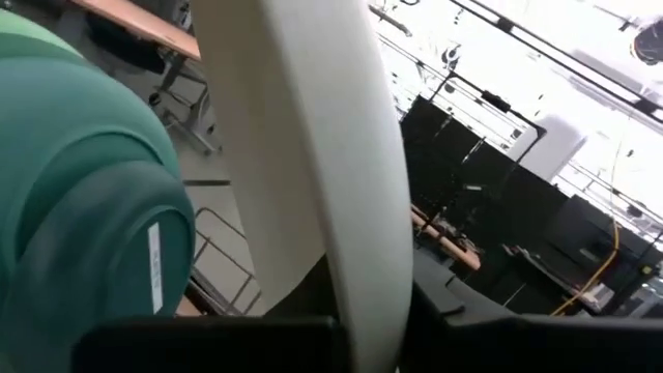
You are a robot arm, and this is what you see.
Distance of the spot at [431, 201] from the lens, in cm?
228.2cm
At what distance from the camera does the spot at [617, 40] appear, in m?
3.143m
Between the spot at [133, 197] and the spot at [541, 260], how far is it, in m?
2.770m
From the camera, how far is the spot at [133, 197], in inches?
10.3in
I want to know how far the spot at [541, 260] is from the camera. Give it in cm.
241.4cm
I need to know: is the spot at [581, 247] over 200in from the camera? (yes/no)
No
